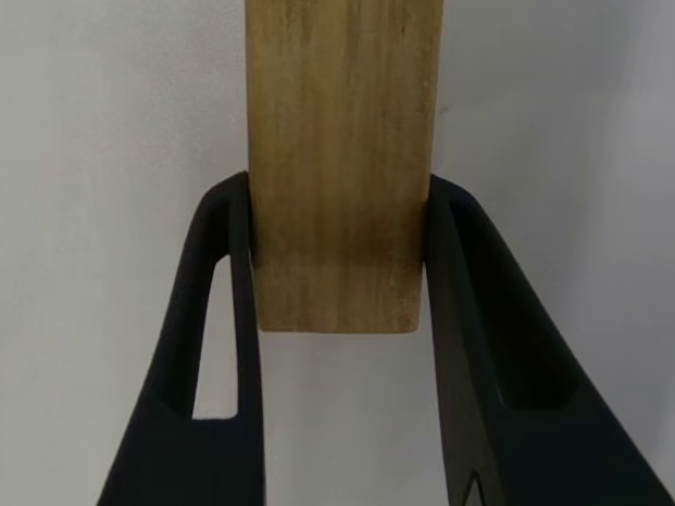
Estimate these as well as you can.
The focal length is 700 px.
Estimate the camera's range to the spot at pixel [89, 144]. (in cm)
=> 13.6 centimeters
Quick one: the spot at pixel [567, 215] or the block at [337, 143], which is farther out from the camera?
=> the spot at pixel [567, 215]
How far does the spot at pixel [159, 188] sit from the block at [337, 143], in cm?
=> 4.8 centimeters
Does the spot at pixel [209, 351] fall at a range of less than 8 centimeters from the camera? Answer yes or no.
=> no
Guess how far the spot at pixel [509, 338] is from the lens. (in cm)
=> 9.5 centimeters
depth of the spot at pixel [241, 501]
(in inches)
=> 2.7 inches
